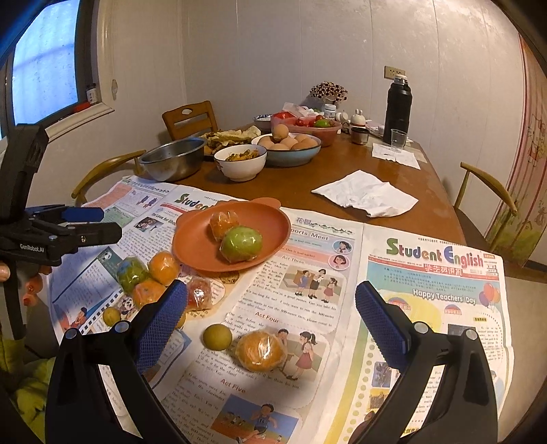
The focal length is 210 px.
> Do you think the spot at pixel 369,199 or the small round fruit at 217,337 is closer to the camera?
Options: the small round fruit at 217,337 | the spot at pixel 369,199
the small round fruit at 217,337
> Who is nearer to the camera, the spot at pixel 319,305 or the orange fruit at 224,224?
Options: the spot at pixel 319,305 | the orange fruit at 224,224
the spot at pixel 319,305
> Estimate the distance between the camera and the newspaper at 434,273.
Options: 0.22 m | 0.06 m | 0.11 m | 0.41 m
0.22 m
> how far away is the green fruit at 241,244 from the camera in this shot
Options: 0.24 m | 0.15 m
0.24 m
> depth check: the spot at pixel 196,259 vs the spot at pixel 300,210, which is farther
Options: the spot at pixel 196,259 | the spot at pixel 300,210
the spot at pixel 300,210
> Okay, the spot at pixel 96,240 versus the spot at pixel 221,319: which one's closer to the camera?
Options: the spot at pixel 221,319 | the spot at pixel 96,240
the spot at pixel 96,240
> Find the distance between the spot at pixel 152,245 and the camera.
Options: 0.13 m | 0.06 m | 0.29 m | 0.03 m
0.29 m
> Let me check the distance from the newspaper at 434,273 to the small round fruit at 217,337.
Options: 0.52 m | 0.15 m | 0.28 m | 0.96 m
0.28 m
